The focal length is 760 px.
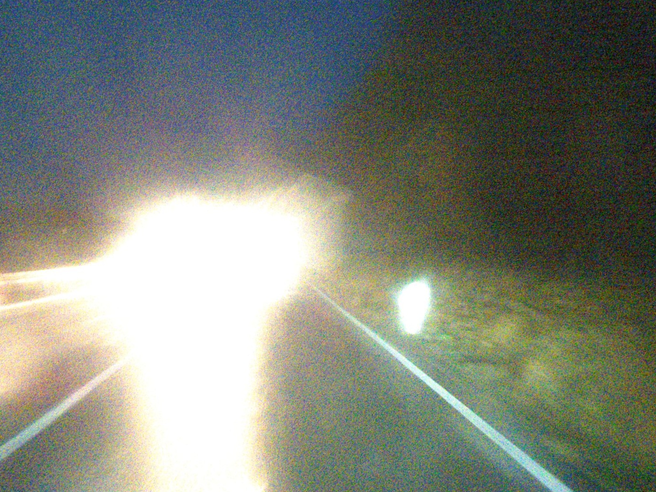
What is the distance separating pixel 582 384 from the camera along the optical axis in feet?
29.8

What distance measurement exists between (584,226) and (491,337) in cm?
806

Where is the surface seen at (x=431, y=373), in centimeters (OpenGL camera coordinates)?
(125, -146, -930)

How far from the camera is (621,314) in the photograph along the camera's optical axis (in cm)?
1132

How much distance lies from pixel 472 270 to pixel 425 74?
7.61 meters

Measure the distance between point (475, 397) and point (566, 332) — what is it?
408cm

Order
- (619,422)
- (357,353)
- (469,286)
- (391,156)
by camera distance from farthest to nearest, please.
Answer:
(391,156) > (469,286) > (357,353) > (619,422)

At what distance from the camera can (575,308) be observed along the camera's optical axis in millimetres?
12785

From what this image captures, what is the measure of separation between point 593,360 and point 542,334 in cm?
226

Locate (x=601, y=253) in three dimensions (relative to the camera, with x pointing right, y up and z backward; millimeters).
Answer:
(4800, -117, -13598)

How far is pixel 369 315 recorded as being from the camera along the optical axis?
57.2ft

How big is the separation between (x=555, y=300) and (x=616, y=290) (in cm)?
214

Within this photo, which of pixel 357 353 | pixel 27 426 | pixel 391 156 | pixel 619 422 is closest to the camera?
pixel 27 426

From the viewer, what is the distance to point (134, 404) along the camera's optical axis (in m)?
7.14

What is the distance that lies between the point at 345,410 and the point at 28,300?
1595 cm

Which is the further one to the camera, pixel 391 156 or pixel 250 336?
pixel 391 156

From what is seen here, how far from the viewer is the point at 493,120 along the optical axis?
21428 mm

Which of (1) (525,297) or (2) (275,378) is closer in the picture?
(2) (275,378)

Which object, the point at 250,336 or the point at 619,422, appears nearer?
the point at 619,422

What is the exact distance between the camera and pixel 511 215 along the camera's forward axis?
2808cm

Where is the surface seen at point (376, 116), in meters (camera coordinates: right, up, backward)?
(2.14, 5.46, -33.73)

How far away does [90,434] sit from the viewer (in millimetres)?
6118

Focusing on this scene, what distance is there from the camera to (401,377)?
8901mm
